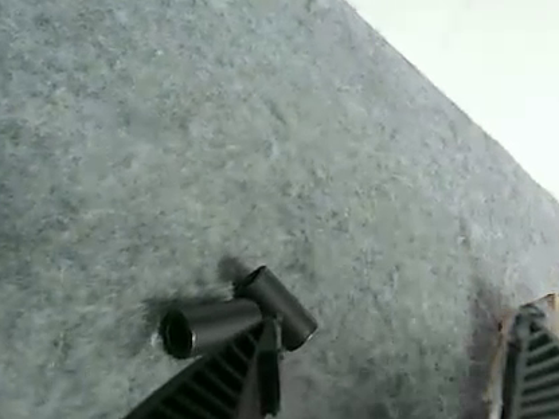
* **the surface at (500, 70) distance from lens (inches):** 18.5
* **point-to-point distance the surface at (53, 290)–the surface at (556, 243) (inches):** 18.0
* **closest between the surface at (527, 147) and the surface at (468, 335):** surface at (468, 335)
* **distance from camera to the surface at (556, 243) (inches):** 20.5
